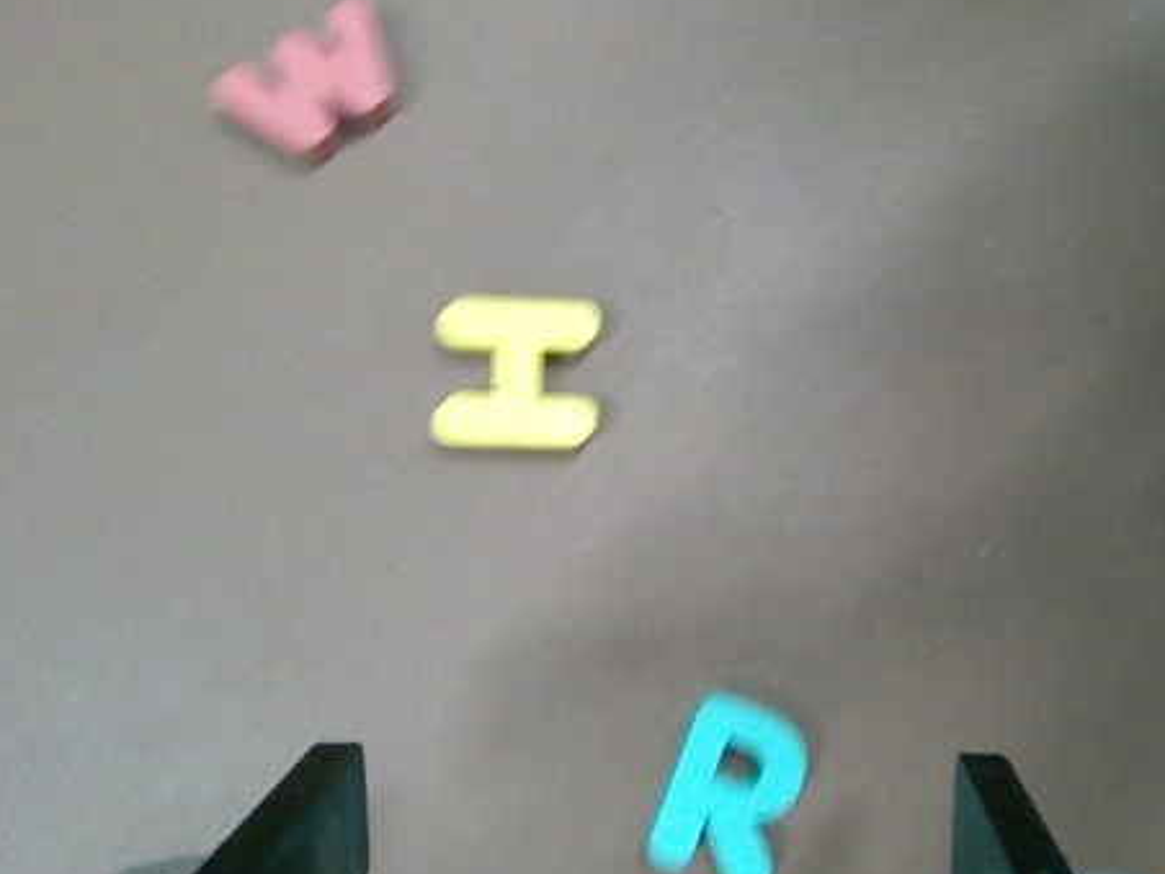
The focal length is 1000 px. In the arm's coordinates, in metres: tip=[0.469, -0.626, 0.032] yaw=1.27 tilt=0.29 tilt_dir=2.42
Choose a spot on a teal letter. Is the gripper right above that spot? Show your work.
Teal letter: at (730, 790)
Going straight down, the gripper lands at: (651, 763)
Error right in the picture ≈ 0.015 m
Error up in the picture ≈ -0.005 m
Picture right, in the arm's axes = (cos(yaw), sin(yaw)) = (cos(1.27), sin(1.27)) = (0.296, 0.955)
Picture up, in the arm's axes = (-sin(yaw), cos(yaw)) = (-0.955, 0.296)
Move = error right * picture right + error up * picture up = 0.015 * (0.296, 0.955) + (-0.005) * (-0.955, 0.296) = (0.009, 0.013) m
New position = tip + move = (0.469, -0.626) + (0.009, 0.013) = (0.478, -0.613) m
Length of the move = sqrt(0.009^2 + 0.013^2) = 0.016 m
Lined up (within 0.02 m)? 0.016 < 0.02, so yes
